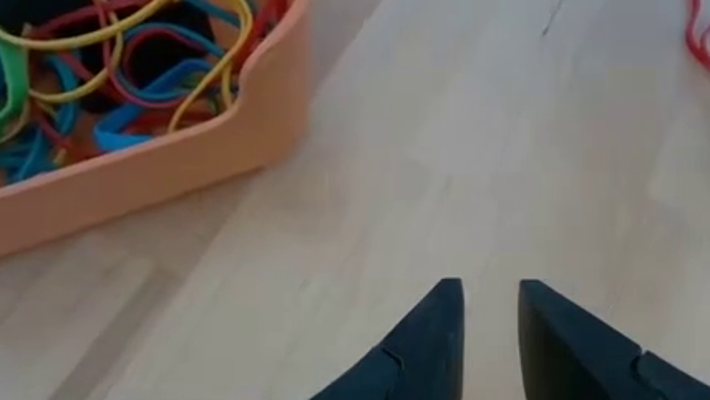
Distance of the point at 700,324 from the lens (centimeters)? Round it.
18cm or so.
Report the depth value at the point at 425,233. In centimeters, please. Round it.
The camera is 20cm from the point at 425,233.
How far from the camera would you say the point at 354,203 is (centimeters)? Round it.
Close to 21cm.
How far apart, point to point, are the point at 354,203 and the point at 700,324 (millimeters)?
Just about 136mm.
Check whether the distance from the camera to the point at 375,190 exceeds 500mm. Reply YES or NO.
NO
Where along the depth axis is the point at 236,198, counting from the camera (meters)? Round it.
Somewhere near 0.21m.
